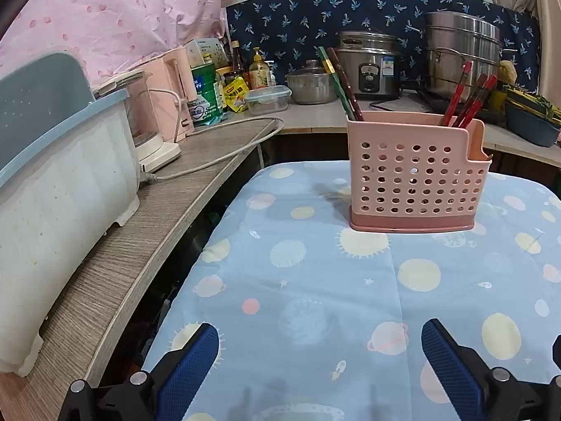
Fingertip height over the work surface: 10.4 centimetres.
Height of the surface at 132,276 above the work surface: 6.5 centimetres.
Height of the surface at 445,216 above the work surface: 2.2 centimetres.
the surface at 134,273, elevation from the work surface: 6.4 centimetres.
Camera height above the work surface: 22.0 centimetres.
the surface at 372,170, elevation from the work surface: 8.5 centimetres.
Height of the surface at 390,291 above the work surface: 0.0 centimetres.
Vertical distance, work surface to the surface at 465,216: 1.9 centimetres.
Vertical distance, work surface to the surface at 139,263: 6.4 centimetres.
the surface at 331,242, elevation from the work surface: 0.0 centimetres.
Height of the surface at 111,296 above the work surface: 6.6 centimetres.
